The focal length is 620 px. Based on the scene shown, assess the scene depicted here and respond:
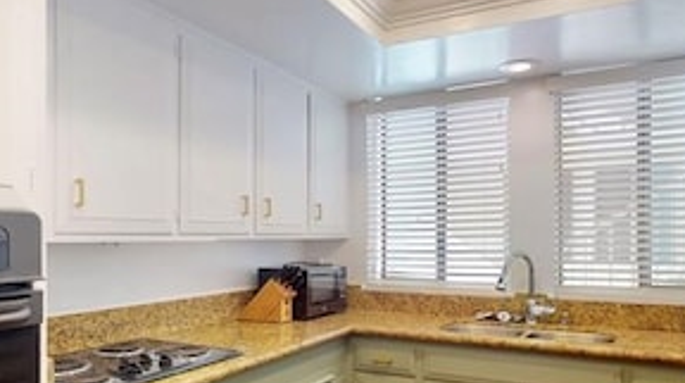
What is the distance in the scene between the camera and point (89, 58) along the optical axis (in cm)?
200

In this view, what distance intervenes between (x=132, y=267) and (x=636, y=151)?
2.52 meters

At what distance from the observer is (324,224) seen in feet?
11.7

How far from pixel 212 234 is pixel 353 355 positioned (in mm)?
1038

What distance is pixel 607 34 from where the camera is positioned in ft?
9.00

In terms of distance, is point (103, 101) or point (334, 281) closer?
point (103, 101)

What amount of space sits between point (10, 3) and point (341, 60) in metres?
1.83

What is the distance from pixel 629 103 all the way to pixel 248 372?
2.32 meters

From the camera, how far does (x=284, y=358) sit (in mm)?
2551

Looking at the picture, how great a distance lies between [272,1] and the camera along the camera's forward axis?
227 cm

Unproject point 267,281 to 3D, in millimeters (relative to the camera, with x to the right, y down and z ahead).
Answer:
(-421, 504, 3327)

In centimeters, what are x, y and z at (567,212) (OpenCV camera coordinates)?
(118, 13, 335)

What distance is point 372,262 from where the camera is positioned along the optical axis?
383cm

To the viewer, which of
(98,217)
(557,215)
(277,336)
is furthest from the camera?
(557,215)

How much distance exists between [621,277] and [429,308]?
1.02 meters

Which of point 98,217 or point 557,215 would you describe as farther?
point 557,215

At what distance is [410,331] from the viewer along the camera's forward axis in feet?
9.90

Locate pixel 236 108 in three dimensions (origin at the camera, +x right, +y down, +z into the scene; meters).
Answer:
(-0.49, -0.37, 2.81)

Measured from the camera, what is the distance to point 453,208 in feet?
12.0

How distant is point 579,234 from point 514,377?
938mm

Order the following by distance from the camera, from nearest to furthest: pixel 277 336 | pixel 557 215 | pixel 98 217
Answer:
pixel 98 217 → pixel 277 336 → pixel 557 215

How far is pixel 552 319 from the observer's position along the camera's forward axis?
3.26m

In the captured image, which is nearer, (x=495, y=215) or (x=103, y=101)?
(x=103, y=101)
